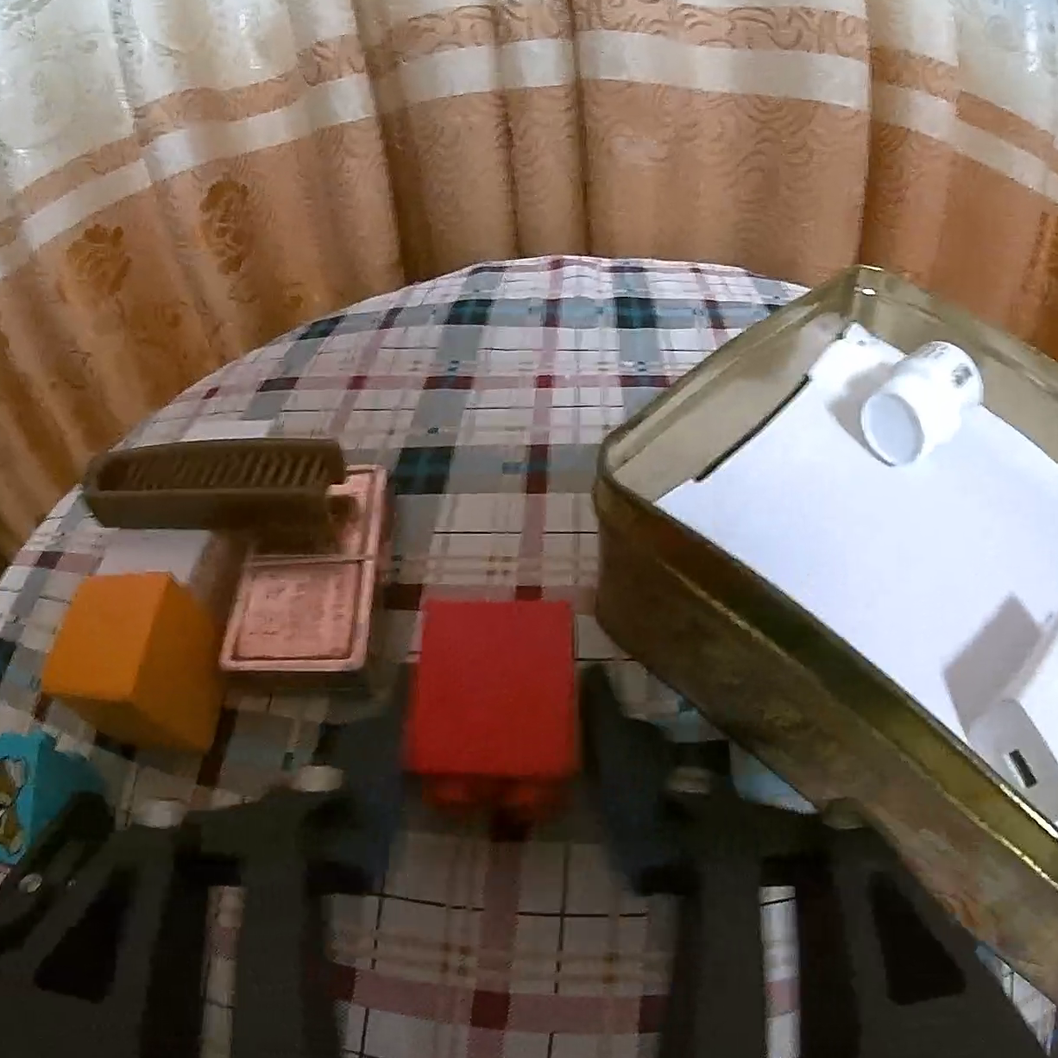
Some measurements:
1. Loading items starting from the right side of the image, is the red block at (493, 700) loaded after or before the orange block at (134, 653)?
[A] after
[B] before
[B] before
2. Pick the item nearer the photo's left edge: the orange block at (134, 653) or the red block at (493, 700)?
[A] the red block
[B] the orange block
[B] the orange block
